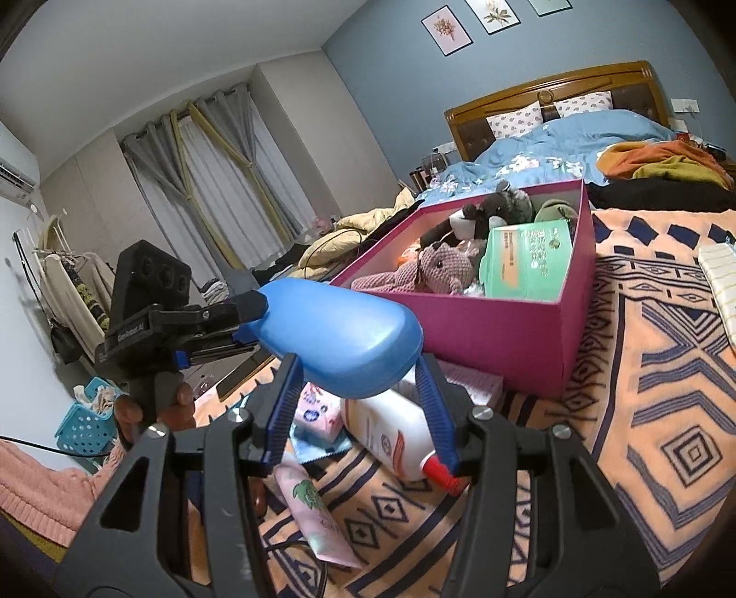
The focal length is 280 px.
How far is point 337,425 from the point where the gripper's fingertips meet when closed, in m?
0.157

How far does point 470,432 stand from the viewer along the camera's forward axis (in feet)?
0.232

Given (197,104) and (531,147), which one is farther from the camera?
(197,104)

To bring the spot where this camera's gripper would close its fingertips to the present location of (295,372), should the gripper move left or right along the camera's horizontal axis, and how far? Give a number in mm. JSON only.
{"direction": "left", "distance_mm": 24}

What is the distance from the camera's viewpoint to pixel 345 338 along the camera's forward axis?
120 mm

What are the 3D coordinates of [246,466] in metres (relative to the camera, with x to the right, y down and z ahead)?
(-0.031, 0.049, 0.063)

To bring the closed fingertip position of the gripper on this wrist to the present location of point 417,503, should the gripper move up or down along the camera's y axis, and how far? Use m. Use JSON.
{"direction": "down", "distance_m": 0.132}

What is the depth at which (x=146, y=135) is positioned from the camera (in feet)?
5.717

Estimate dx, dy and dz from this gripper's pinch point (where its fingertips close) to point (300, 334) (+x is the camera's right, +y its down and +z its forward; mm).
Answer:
(-29, -14, 7)

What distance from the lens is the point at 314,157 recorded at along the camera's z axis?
92.47 inches

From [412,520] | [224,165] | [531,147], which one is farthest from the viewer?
[224,165]

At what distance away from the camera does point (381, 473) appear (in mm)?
213

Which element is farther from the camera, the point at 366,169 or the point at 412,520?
the point at 366,169

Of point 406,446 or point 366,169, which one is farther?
point 366,169

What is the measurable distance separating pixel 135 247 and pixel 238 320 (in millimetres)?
120

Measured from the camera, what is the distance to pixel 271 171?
2482 mm

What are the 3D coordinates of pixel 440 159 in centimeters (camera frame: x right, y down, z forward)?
(73.1, -111.8, 221.4)

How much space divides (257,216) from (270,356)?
223.8 cm

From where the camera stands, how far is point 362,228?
109.2 centimetres

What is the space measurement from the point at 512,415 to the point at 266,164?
9.144 ft

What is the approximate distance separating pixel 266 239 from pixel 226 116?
1317 mm

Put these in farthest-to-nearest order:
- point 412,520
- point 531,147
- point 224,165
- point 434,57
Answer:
point 224,165, point 434,57, point 531,147, point 412,520

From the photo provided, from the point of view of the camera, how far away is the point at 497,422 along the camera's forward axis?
0.223 ft

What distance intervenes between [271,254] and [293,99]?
1511 mm

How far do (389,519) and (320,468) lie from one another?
0.100 meters

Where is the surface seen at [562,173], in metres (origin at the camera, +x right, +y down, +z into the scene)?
(0.785, -0.436, 0.800)

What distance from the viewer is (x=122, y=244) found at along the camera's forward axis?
1.552 m
